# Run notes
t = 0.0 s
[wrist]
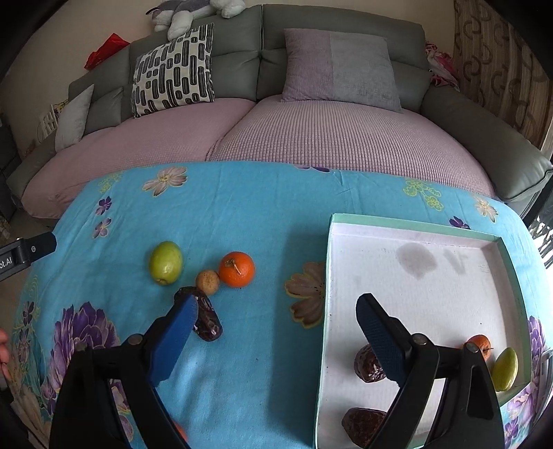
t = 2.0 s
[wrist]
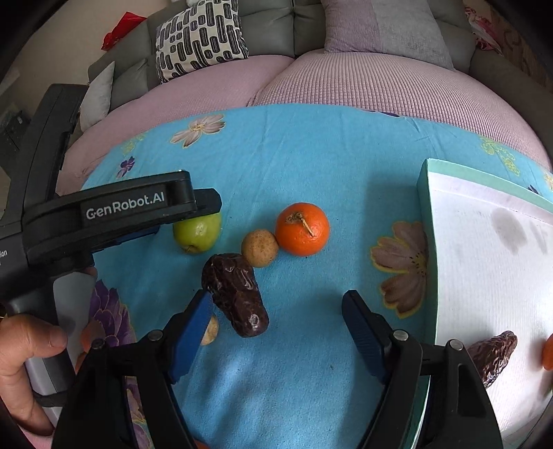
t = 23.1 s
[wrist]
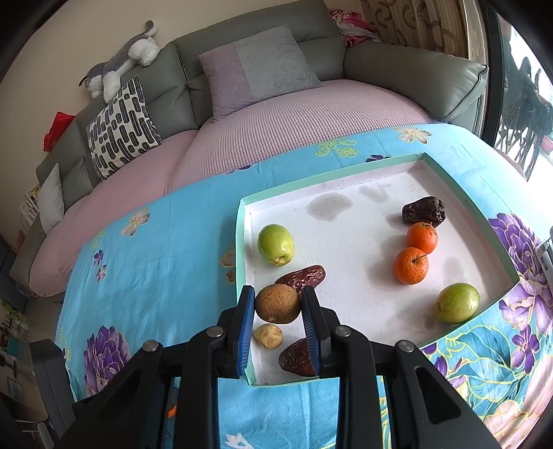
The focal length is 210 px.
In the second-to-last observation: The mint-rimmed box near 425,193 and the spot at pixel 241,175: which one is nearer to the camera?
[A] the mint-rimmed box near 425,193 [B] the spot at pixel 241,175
A
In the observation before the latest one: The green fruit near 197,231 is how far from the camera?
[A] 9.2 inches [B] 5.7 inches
B
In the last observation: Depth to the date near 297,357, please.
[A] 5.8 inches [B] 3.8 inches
A
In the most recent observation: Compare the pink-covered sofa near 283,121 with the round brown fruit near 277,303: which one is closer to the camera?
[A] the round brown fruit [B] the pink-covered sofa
A
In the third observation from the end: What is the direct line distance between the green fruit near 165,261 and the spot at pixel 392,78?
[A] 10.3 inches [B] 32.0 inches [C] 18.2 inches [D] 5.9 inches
B
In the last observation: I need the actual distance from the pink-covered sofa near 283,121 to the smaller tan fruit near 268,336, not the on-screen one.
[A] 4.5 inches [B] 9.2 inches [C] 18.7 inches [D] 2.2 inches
C
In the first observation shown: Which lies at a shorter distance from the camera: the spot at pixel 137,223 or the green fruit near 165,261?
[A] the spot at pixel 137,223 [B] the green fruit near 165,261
B
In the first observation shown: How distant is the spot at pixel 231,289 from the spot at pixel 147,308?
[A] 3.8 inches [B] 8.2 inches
A
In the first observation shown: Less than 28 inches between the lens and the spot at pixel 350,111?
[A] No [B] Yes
B
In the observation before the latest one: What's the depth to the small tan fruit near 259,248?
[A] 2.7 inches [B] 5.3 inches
B
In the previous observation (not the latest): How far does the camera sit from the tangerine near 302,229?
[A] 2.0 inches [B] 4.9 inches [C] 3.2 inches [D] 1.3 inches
B
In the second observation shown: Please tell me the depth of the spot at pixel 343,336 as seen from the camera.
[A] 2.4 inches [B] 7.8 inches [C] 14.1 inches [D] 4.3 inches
D
